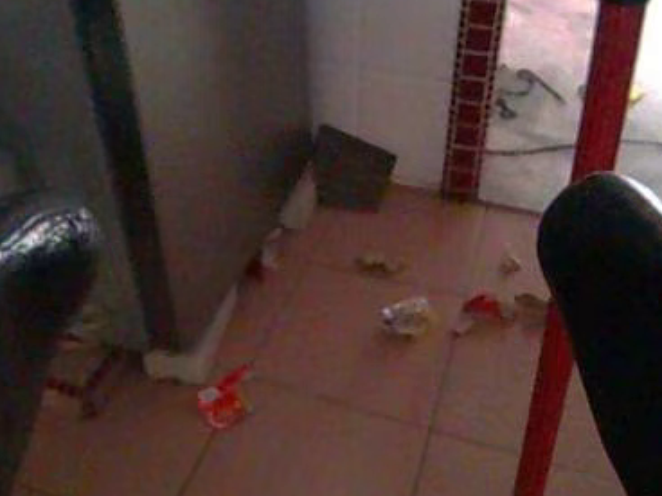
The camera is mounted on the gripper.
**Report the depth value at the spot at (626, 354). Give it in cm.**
about 9 cm

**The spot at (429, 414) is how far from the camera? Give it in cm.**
about 109 cm

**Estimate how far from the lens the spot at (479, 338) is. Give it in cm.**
about 121 cm

